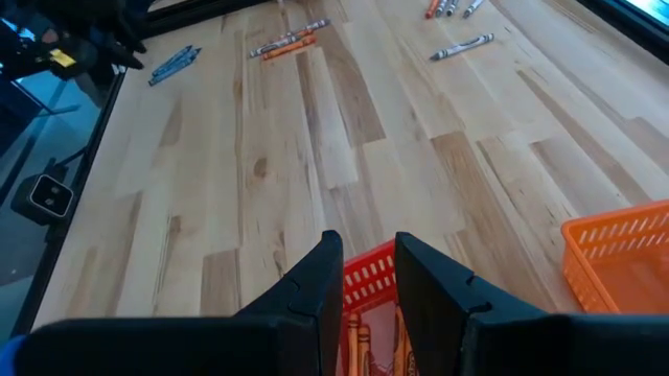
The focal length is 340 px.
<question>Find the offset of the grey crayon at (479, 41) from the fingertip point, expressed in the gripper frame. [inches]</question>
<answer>right: 6.9, up: 3.2, forward: 15.9</answer>
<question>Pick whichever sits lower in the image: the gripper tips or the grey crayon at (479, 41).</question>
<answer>the gripper tips</answer>
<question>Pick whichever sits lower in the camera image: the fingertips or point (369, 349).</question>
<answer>point (369, 349)</answer>
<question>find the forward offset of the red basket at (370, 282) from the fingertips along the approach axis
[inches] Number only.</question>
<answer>5.0</answer>
